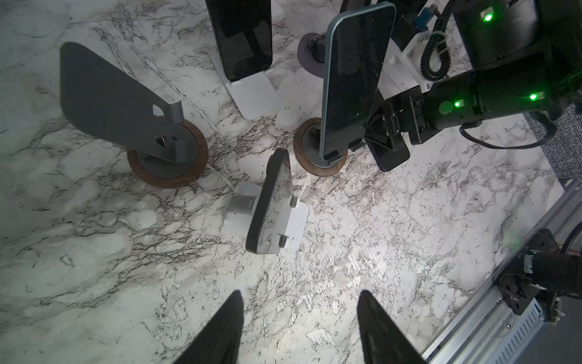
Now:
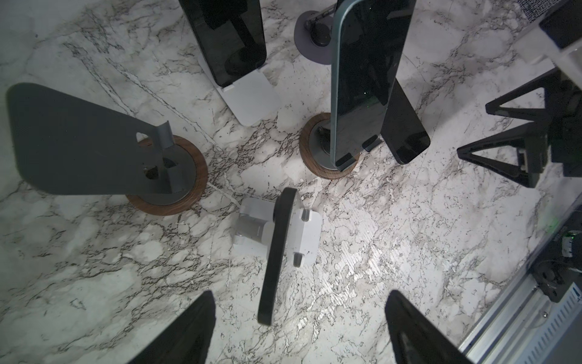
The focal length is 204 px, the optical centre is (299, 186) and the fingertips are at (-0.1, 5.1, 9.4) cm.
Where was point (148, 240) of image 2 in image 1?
[144, 209]
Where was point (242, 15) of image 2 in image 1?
[254, 29]
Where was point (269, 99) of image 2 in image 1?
[270, 98]
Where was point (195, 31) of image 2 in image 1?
[216, 33]
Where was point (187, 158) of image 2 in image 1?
[191, 138]
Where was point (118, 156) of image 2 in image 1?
[136, 118]
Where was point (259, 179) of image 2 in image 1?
[254, 167]
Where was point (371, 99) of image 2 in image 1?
[356, 101]
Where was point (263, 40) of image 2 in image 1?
[270, 51]
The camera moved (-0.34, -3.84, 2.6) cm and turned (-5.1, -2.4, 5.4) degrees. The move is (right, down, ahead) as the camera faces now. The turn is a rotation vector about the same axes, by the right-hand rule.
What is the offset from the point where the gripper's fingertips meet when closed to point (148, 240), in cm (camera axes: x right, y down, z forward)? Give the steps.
In image 1: (144, 209)
Lens distortion: small
Corrected for the turn = (144, 209) rotated by (5.1, 2.4, -5.4) degrees = (160, 204)
Parallax in y = 204 - 240 = -36 px
Pixels from centre = 204 - 186 = 18 px
Depth = (focal length * move down - pixels from centre * move ahead) / parallax = (204 * (-3.84) - 18 * 2.6) / (-36) = (-783.36 - 46.8) / (-36) = -830.16 / (-36) = 23.1 cm
Right of the camera ~ -17.2 cm
Down from the camera ~ 5.7 cm
From the fingertips = (right, down, depth) - fingertips = (-17.2, 5.7, 23.1) - (-0.1, 5.1, 9.4) = (-17.1, 0.6, 13.7) cm
Between the fingers? no
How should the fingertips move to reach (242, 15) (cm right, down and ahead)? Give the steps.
In image 1: (254, 29)
Lens distortion: small, but non-square pixels can throw off triangulation
Depth by eye ~ 20.1 cm
Right of the camera ~ -5.6 cm
Down from the camera ~ -15.9 cm
From the fingertips = (right, down, depth) - fingertips = (-5.6, -15.9, 20.1) - (-0.1, 5.1, 9.4) = (-5.5, -21.0, 10.7) cm
Between the fingers? no
